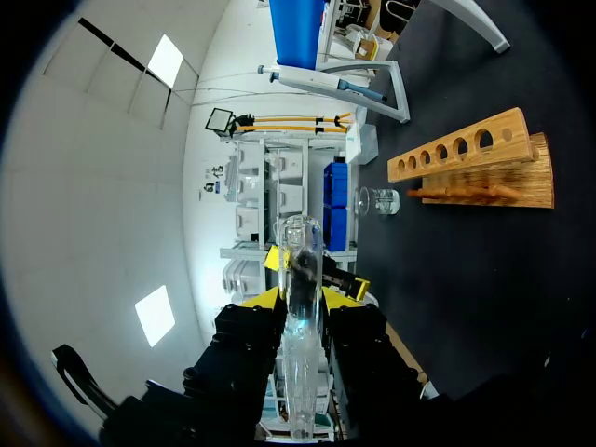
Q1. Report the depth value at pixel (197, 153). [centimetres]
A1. 233.7

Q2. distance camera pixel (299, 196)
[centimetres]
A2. 179.5

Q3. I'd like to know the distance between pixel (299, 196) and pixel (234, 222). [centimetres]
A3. 107.9

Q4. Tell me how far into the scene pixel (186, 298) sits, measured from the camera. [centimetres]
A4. 236.0

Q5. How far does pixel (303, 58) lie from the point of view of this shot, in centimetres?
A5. 24.4

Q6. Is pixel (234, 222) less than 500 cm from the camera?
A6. yes

